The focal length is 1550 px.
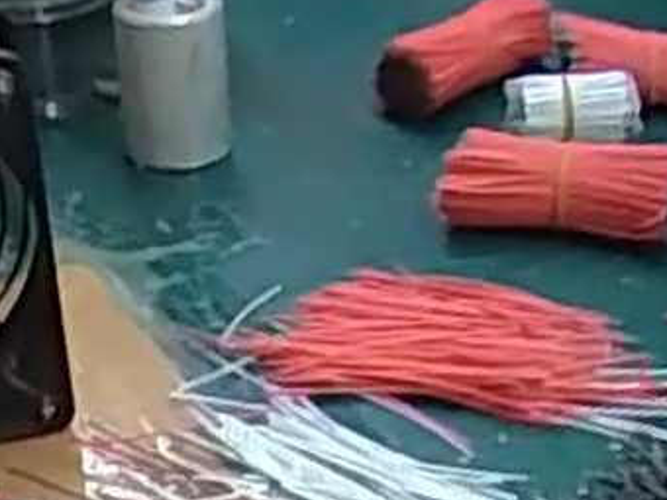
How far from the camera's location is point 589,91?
1.982ft

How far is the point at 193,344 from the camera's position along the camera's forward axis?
50.5cm

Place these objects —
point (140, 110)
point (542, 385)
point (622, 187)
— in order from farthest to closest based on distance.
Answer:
point (140, 110)
point (622, 187)
point (542, 385)

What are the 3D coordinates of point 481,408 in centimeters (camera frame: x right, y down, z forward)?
(4.5, 4.8, 46.8)

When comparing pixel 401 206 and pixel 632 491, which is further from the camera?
pixel 401 206

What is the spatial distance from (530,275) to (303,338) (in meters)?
0.094

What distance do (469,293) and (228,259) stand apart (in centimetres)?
9.5

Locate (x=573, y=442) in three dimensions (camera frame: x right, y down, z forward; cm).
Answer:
(7.1, 5.7, 45.4)

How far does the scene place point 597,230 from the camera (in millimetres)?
554

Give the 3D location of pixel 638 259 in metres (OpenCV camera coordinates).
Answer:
(0.109, 0.003, 0.552)

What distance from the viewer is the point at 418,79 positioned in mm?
648

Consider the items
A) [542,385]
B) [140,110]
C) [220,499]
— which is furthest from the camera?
[140,110]

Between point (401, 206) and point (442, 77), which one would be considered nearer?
point (401, 206)

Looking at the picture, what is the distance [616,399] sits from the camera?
1.532 feet

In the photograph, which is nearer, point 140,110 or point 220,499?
point 220,499

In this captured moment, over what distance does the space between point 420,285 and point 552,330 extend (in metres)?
0.052

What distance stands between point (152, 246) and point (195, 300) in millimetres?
44

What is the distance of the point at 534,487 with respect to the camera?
1.421 feet

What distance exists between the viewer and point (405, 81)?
65.1 cm

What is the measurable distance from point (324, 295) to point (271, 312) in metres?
0.020

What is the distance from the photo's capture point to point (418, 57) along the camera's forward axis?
2.105 ft

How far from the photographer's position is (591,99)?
60.2 centimetres

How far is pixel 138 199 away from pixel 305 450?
0.615ft
